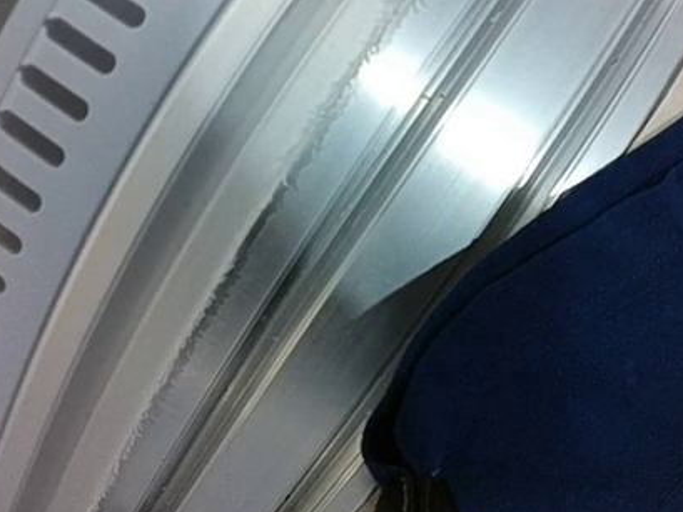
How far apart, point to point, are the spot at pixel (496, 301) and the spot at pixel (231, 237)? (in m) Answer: 0.057
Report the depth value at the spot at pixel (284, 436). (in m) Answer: 0.128
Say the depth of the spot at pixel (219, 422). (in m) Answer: 0.126
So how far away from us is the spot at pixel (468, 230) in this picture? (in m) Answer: 0.117
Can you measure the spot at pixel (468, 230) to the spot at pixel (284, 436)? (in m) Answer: 0.063
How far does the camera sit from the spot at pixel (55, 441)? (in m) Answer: 0.125
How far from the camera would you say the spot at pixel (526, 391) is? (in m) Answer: 0.124
